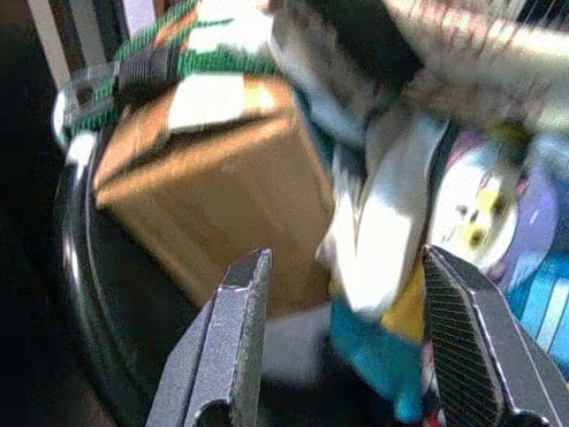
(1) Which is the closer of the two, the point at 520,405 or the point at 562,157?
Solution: The point at 520,405.
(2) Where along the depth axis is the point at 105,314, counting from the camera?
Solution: 221 mm.
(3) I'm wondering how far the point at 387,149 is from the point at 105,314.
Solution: 156 mm.
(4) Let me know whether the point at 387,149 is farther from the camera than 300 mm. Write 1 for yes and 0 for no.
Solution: 0
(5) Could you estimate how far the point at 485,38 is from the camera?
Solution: 157 mm.
